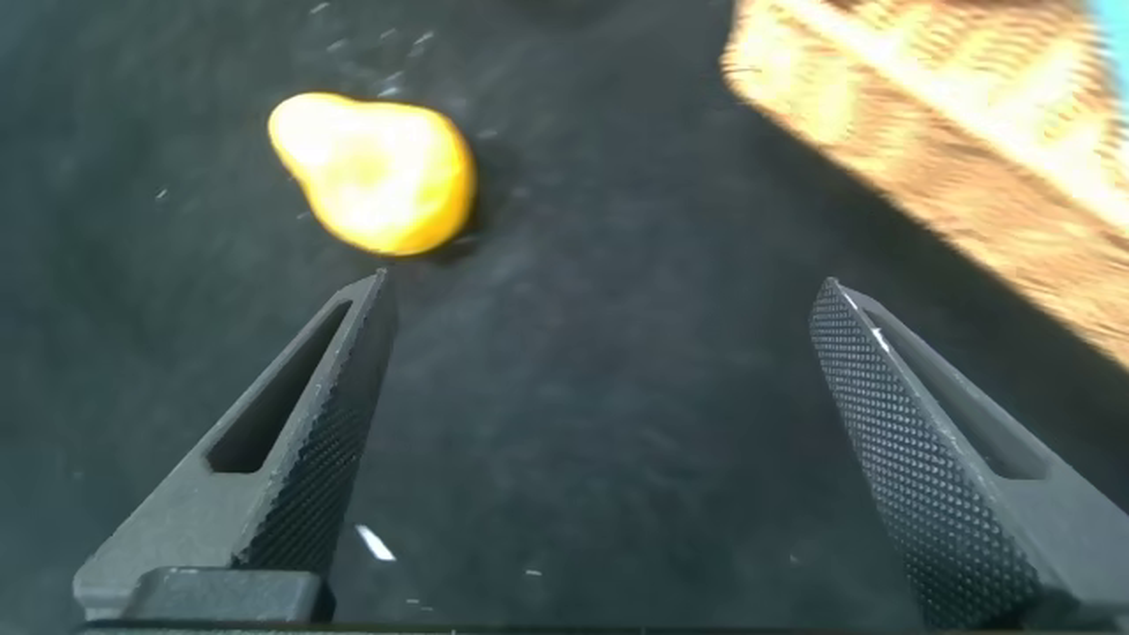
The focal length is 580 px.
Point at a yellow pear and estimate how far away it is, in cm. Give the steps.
Pixel: (374, 156)
Edge pixels: (284, 164), (473, 190)
Span in pixels = √((473 − 284)² + (190 − 164)²) = 191 px
Real span ≈ 8.0 cm
Distance from the camera = focal length × real span ÷ span in pixels = 580 × 8.0 ÷ 191 = 24.3 cm
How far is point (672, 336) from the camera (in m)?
0.26
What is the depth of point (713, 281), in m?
0.26
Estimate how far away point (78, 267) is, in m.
0.33
